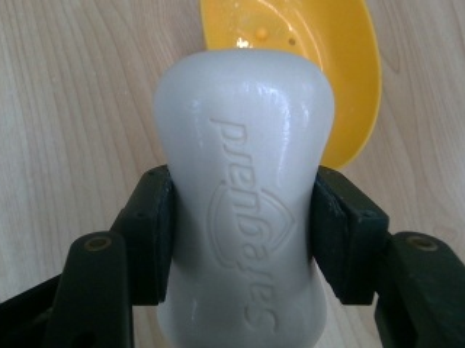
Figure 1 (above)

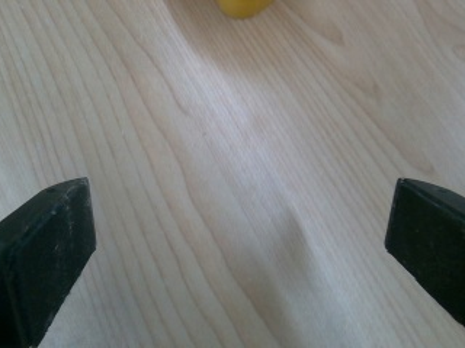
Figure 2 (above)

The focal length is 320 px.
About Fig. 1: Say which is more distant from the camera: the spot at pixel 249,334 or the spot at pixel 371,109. the spot at pixel 371,109
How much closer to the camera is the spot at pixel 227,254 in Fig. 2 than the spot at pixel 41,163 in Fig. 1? 2.5 centimeters
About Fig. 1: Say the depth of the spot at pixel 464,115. roughly 20.9 centimeters
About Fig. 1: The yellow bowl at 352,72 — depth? roughly 15.9 centimeters
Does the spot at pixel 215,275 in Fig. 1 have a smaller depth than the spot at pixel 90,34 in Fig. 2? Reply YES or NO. YES
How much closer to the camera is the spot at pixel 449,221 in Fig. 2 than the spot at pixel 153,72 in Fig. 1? 11.5 centimeters
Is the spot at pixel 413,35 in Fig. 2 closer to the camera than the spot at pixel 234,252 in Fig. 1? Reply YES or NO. NO
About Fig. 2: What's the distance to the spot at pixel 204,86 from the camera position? roughly 16.7 centimeters
